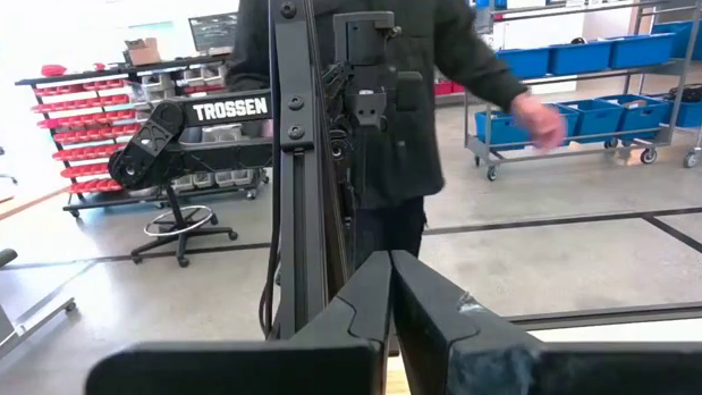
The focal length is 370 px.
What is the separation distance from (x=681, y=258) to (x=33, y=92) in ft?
15.838

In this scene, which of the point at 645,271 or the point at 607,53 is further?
the point at 607,53

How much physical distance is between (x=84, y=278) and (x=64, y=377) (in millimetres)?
915

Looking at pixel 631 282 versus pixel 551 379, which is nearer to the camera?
pixel 551 379

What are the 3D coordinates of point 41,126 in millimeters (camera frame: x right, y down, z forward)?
(-2777, -636, 3259)

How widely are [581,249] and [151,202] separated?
351.5 centimetres

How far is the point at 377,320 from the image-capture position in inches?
2.53

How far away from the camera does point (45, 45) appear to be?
3277 millimetres

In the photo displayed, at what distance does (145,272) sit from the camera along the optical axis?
232.2 cm

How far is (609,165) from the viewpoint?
3.178 meters

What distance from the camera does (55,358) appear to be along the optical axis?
1.682 metres

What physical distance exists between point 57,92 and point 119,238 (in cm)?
151.2

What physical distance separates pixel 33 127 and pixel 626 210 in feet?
16.251

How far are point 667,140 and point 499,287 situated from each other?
2472 millimetres

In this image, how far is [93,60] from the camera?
3.341m

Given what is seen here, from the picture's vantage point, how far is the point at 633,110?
3003mm

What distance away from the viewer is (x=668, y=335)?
0.312 meters

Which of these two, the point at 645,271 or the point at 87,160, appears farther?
the point at 87,160

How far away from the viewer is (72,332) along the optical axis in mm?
1842

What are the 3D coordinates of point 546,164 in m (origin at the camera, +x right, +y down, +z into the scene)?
(1.802, -0.309, 3.367)

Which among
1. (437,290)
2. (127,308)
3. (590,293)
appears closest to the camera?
(437,290)

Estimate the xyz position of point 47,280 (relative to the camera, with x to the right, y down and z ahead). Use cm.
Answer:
(-194.3, 53.2, 231.1)

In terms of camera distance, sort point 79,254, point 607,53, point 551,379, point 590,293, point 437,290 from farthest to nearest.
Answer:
point 607,53 > point 79,254 > point 590,293 > point 437,290 > point 551,379
